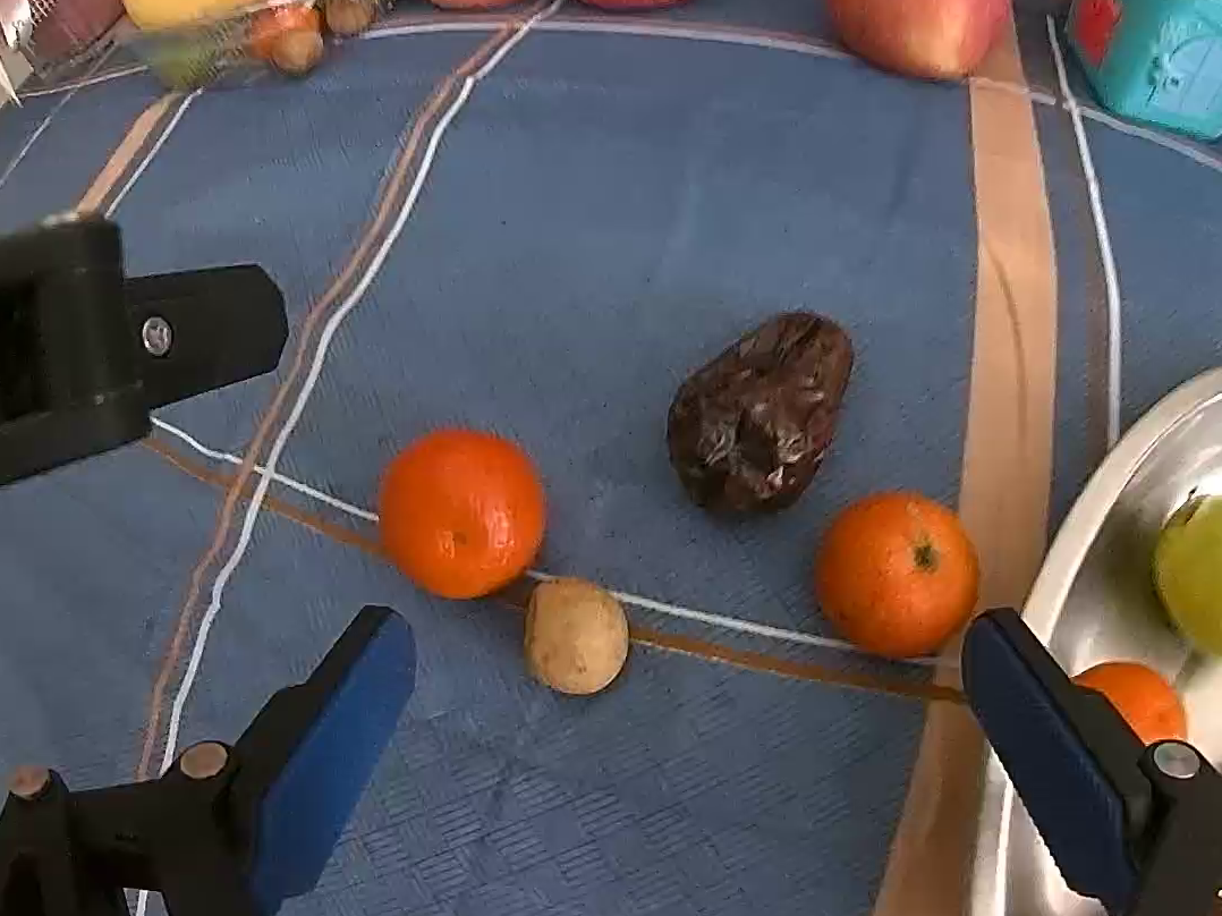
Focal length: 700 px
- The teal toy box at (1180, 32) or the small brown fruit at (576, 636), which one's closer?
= small brown fruit
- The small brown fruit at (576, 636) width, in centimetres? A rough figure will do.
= 2
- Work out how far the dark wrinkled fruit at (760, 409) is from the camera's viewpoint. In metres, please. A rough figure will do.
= 0.15
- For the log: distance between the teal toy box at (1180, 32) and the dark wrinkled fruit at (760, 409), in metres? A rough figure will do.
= 0.23
